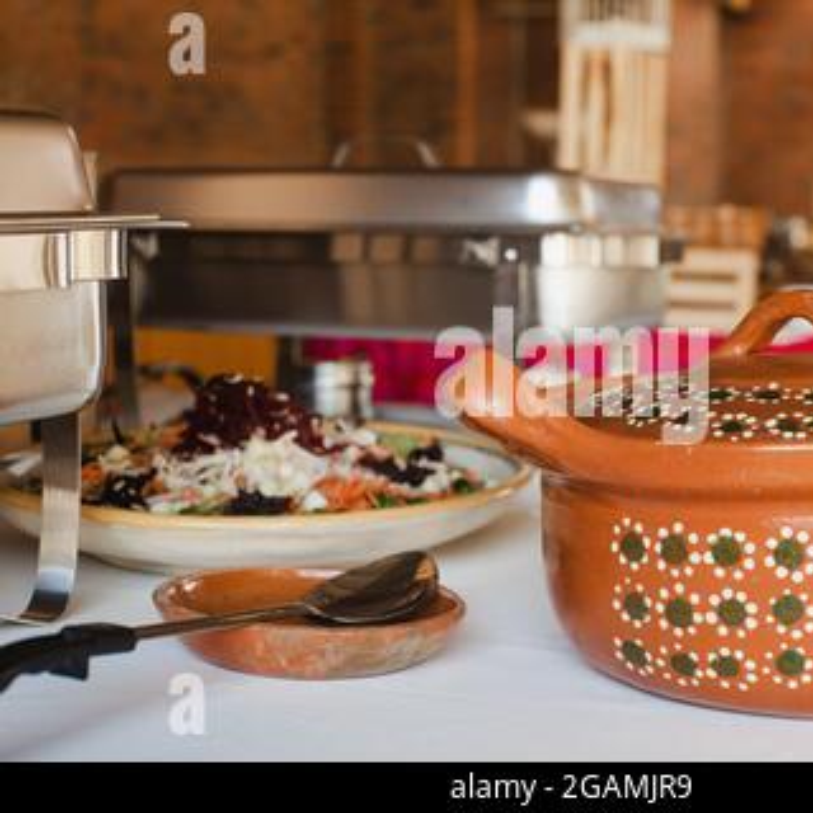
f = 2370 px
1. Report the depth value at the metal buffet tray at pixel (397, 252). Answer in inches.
84.7
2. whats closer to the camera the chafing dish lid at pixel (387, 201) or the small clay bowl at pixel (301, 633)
small clay bowl
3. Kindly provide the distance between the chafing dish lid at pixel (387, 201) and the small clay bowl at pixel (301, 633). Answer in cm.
87.0
